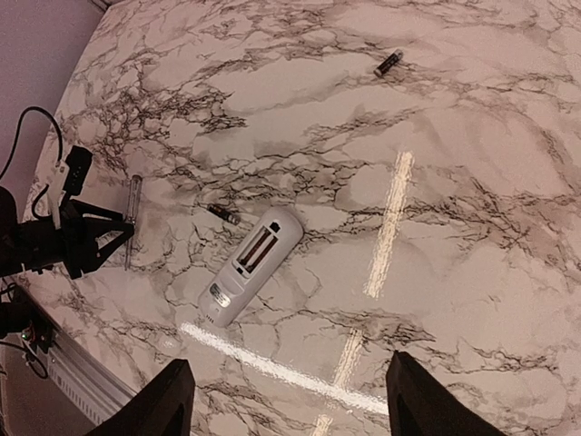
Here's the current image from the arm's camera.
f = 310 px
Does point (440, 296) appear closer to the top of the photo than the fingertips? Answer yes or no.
yes
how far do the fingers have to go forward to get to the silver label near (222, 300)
roughly 6.9 in
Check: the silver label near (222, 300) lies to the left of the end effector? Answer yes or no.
yes
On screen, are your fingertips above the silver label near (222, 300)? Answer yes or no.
no
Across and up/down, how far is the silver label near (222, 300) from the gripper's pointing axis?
2.5 in to the left, then 5.0 in down
